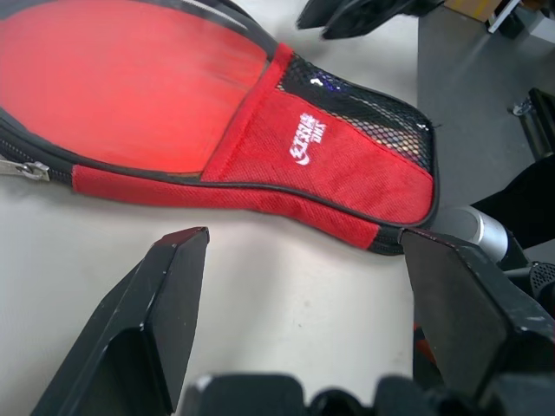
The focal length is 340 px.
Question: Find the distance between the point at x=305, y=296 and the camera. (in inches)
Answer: 6 inches.

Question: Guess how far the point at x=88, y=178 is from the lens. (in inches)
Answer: 6 inches.

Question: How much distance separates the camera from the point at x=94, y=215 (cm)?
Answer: 15 centimeters.

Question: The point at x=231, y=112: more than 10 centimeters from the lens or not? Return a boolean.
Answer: True

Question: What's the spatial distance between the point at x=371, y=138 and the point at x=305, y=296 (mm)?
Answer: 103 millimeters.

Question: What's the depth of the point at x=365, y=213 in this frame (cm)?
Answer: 17 centimeters.

